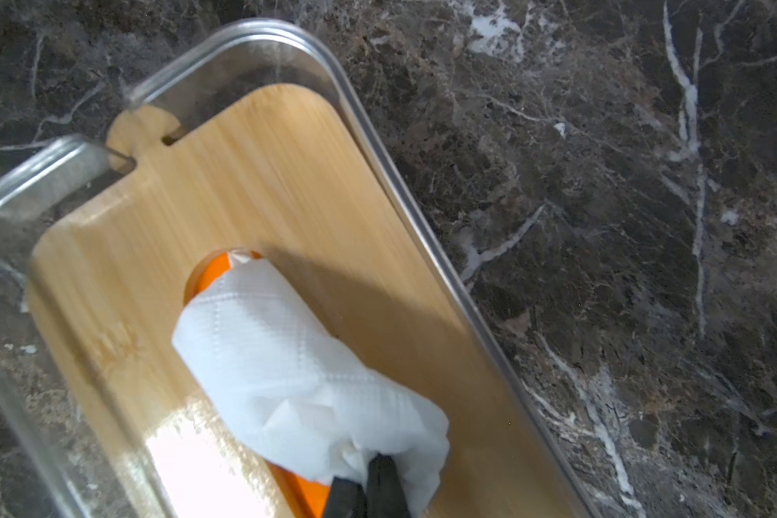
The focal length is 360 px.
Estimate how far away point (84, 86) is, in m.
0.20
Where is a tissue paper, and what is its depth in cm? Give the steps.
Position in the image: (313, 409)
Opposite edges: (193, 299), (429, 501)
Apparent size = sqrt((429 - 193)^2 + (501 - 299)^2) = 311 px
Physical size ≈ 7.4 cm
Distance from the camera = focal length * physical size / apparent size = 360 * 7.4 / 311 = 8.6 cm
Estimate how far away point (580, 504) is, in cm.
19.3
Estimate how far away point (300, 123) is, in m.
0.11
